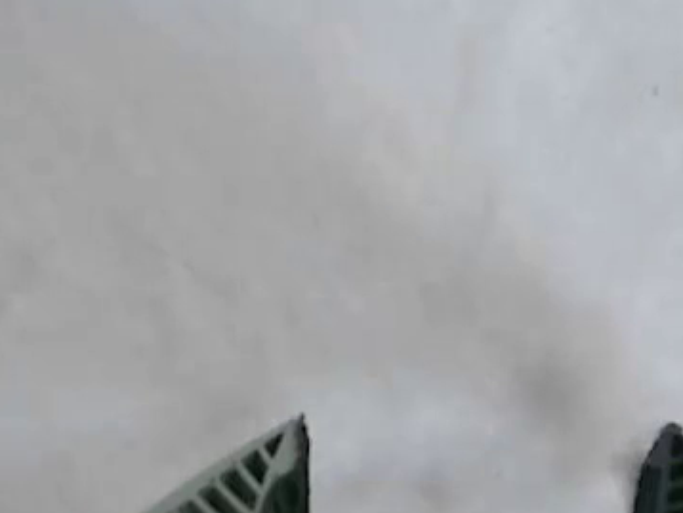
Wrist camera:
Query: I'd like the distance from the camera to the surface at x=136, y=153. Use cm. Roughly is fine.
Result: Approximately 13 centimeters
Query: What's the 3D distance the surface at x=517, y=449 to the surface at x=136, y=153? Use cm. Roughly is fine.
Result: Approximately 7 centimeters
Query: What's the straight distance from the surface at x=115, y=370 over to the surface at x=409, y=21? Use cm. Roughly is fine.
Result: Approximately 7 centimeters
